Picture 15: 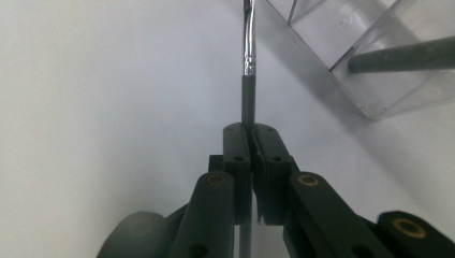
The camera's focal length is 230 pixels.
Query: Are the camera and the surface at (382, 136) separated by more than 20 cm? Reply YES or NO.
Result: NO
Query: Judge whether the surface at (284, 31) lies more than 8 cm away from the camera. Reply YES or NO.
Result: YES
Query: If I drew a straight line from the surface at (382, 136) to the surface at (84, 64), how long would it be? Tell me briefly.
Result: I get 21 cm.
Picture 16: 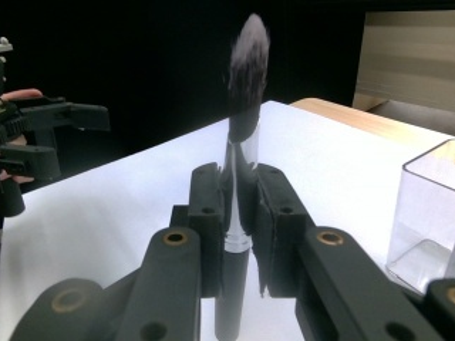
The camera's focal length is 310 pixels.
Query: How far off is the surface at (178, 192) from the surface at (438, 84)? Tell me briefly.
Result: Somewhere around 139 cm.
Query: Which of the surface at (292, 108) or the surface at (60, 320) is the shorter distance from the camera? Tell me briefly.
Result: Looks like the surface at (60, 320).
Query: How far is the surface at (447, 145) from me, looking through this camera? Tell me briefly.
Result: Approximately 23 cm.
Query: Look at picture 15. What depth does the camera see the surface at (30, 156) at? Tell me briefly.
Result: That's 16 cm.
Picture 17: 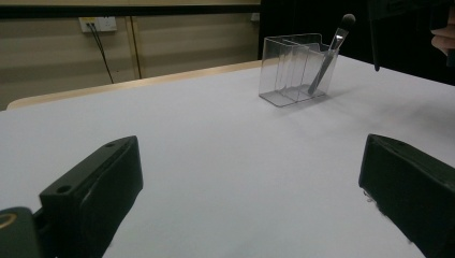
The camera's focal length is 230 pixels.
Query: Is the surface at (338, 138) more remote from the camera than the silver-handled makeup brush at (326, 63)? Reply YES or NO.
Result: NO
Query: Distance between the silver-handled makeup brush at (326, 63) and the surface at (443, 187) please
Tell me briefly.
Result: I get 37 cm.
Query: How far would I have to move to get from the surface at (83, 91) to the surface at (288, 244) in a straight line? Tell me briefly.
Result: ~47 cm
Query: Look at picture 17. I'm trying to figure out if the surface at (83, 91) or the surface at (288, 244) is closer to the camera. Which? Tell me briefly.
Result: The nearer one is the surface at (288, 244).
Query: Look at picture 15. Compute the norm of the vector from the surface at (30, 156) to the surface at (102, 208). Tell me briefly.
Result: Somewhere around 7 cm.
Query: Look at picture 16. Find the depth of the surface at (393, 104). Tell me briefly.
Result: It's roughly 187 cm from the lens.
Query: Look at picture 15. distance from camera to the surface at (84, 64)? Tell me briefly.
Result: Looks like 17 cm.
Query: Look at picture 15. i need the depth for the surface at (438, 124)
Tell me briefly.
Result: About 14 cm.
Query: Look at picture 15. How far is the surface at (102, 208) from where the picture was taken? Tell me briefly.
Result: Its depth is about 15 cm.
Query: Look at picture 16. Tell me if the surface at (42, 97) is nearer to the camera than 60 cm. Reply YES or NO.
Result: YES
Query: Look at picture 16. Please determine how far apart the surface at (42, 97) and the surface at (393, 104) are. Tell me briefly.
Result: Roughly 197 cm.
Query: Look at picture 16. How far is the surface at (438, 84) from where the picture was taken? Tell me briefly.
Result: About 134 cm from the camera.
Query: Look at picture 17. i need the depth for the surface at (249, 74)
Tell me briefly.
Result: The camera is 51 cm from the surface at (249, 74).
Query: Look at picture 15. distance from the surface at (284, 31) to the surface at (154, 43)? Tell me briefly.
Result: roughly 9 cm
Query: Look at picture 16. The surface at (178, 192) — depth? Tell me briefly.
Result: Somewhere near 40 cm.
